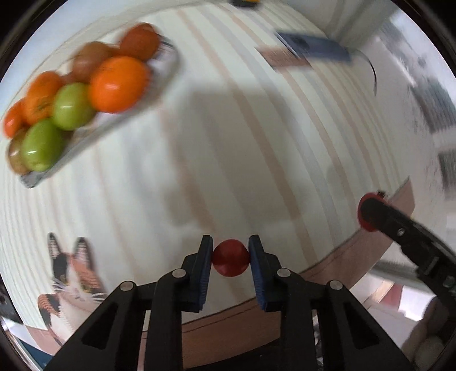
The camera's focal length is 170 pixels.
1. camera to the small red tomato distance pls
110 millimetres
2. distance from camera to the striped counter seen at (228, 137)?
167 millimetres
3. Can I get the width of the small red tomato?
26 millimetres
